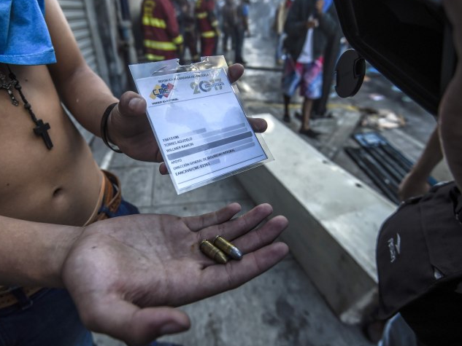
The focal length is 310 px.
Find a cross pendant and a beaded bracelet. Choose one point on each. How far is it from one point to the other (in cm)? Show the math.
Cross pendant: pixel (7, 87), depth ≈ 33.9 cm
Beaded bracelet: pixel (105, 129), depth ≈ 39.5 cm
Offset across the image ≈ 9.5 cm
Depth offset = 39.5 − 33.9 = 5.6 cm
Distance = √(offset across the image² + depth offset²) = √(9.5² + 5.6²) = 11.0 cm
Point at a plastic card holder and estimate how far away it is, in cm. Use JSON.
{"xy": [198, 122], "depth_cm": 36.1}
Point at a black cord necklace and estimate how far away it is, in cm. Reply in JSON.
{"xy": [26, 105], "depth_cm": 34.9}
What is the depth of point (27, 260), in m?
0.277
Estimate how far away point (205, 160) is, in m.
0.353
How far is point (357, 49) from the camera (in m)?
0.311
